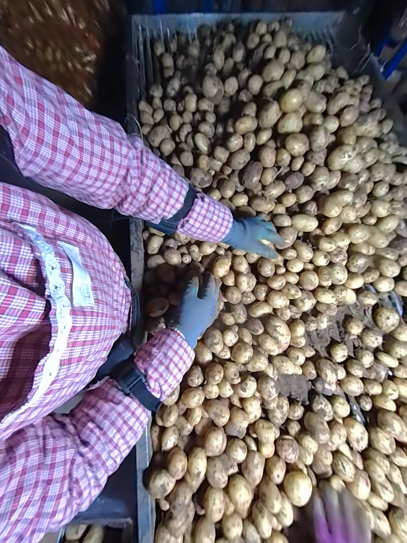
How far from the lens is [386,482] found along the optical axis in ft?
1.374

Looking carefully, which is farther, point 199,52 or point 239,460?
point 199,52

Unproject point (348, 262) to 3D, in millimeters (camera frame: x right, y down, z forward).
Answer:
(390, -25, 532)

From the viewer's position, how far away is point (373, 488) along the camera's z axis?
1.379 feet

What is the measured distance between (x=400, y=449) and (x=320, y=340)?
0.265 meters

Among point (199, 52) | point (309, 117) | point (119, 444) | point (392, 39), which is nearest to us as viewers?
point (119, 444)

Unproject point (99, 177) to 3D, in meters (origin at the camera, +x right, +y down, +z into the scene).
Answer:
(-0.132, -0.120, 0.252)

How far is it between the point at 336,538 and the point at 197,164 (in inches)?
34.29

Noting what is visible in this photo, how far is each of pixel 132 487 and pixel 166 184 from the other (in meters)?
0.673

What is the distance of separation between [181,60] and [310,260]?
94.3 cm

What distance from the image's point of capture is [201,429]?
44.0cm

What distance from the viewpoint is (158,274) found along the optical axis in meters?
0.539

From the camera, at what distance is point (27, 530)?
0.617 feet

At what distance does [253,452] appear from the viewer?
42.0 cm

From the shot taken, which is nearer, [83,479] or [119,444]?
[83,479]

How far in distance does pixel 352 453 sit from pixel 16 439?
64.2cm

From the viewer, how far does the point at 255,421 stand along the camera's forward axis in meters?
0.453

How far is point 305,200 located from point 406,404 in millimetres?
548

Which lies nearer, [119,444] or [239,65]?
[119,444]

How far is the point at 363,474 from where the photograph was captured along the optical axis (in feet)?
1.392

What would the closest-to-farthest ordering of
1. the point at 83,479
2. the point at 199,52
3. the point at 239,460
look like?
the point at 83,479 → the point at 239,460 → the point at 199,52

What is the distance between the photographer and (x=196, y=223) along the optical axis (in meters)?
0.387

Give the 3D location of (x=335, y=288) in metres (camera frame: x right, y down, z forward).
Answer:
(0.346, 0.046, 0.517)
